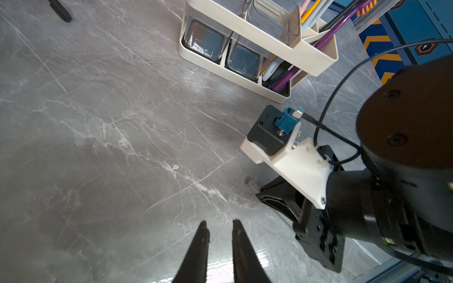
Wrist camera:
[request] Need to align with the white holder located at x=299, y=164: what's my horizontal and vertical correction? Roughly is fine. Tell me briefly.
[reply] Adjust 3 in to the right and 0 in up.
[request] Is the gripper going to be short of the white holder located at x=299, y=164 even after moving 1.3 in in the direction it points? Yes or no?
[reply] yes
